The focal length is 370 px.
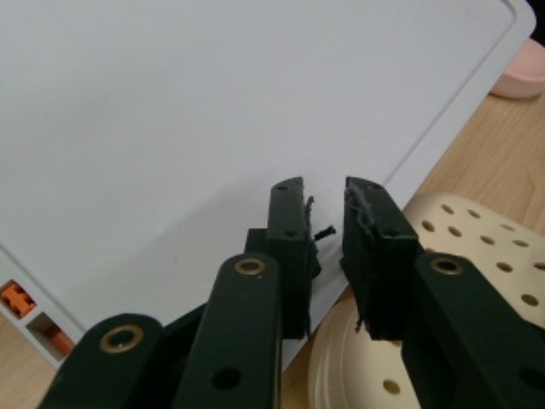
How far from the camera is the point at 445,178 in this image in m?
0.339

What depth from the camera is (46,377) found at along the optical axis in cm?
23.7

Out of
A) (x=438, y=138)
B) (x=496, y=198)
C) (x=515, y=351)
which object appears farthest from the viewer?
(x=496, y=198)

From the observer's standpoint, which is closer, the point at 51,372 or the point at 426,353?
the point at 426,353

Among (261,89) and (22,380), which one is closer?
(261,89)

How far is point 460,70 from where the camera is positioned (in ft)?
0.500

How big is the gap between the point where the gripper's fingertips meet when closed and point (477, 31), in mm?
126

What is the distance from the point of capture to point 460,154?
355 mm

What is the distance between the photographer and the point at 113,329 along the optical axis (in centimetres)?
6.2

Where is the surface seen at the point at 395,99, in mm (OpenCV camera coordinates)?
(50, -42, 146)

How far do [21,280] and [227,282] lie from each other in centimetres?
5.9

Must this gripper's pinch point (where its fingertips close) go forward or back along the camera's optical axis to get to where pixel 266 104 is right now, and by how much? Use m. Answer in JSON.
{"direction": "forward", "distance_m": 0.034}

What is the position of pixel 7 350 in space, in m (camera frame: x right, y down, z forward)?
(-0.168, 0.093, 0.241)

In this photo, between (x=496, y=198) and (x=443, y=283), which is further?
(x=496, y=198)

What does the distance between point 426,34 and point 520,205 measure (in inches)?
9.89

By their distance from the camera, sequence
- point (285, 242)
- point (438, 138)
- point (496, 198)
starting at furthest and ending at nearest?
point (496, 198) → point (438, 138) → point (285, 242)

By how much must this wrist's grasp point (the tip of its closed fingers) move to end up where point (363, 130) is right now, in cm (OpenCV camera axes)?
(2.0, -3.5, 2.4)

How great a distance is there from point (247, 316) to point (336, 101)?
108 mm

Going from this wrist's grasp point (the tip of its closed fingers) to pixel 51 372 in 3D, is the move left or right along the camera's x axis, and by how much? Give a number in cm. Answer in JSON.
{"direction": "left", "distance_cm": 15.4}

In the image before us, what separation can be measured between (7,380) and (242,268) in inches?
9.52

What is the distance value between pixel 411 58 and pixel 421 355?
5.01 inches

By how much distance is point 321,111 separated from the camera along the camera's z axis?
0.475 feet

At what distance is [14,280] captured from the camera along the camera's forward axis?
0.315ft

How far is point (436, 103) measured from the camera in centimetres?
14.5

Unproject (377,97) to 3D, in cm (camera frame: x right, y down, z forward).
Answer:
(4.2, -4.3, 14.7)

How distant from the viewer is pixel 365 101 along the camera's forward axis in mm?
146
